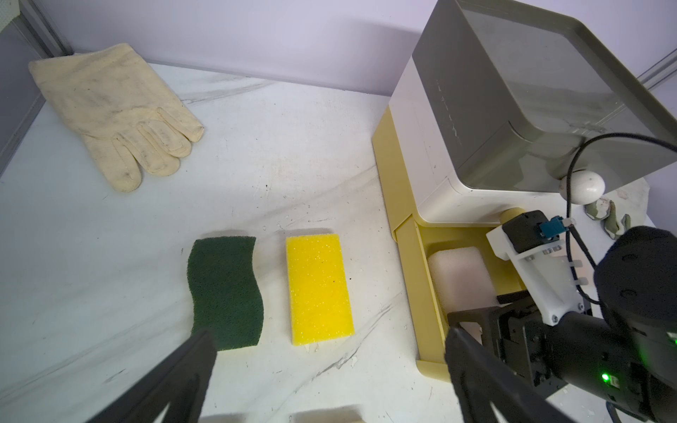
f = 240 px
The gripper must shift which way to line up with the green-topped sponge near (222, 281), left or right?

left

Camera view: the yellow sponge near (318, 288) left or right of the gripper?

left

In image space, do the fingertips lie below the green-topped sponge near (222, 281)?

Yes

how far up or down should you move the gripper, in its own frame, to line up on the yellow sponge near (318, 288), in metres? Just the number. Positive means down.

0.117

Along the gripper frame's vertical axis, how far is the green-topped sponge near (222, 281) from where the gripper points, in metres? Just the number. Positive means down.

0.094

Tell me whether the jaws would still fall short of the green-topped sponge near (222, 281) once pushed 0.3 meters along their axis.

No

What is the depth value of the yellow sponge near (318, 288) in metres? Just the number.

0.278

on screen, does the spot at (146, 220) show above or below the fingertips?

Above

